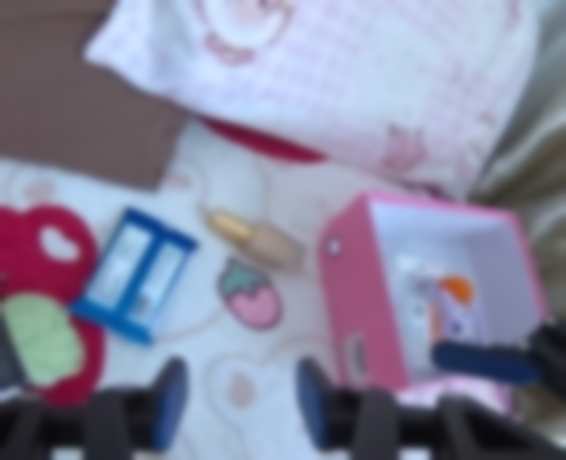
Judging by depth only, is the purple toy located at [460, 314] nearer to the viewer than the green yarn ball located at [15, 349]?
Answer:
no
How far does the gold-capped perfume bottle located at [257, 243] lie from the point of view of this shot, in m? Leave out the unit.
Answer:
0.471
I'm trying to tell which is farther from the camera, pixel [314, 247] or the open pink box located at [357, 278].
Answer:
pixel [314, 247]
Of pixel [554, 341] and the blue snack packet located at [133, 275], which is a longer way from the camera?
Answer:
blue snack packet located at [133, 275]
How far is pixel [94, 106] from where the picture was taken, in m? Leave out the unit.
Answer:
0.400
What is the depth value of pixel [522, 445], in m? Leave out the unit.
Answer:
0.068
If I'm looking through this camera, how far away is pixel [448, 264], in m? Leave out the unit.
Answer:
0.623
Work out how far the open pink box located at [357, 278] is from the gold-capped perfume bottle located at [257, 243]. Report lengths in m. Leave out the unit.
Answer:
0.113
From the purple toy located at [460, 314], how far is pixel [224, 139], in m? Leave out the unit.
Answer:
0.374
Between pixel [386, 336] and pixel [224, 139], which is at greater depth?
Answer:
pixel [224, 139]
